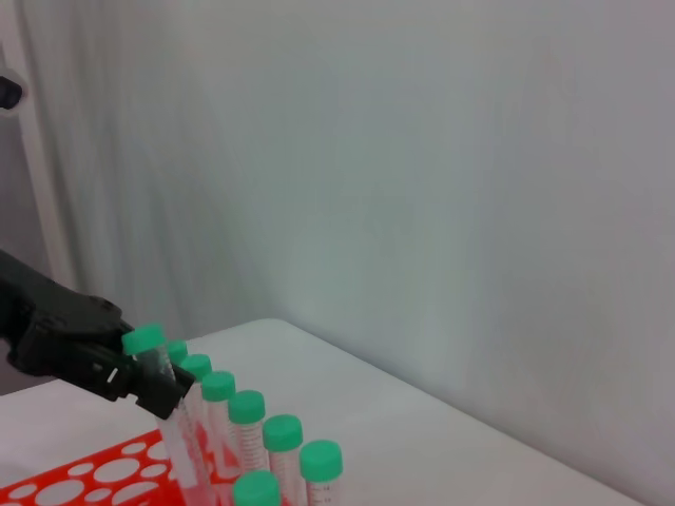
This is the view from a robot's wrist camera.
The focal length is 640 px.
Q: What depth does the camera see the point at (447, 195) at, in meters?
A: 0.492 m.
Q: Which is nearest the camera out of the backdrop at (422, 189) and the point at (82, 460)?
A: The point at (82, 460).
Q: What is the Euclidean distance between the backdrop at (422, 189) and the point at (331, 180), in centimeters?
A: 12.1 cm.
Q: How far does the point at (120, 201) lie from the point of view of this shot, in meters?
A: 1.080 m.
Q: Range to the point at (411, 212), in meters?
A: 0.527 m.
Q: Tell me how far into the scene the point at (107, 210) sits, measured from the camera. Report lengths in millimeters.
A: 1149 mm.
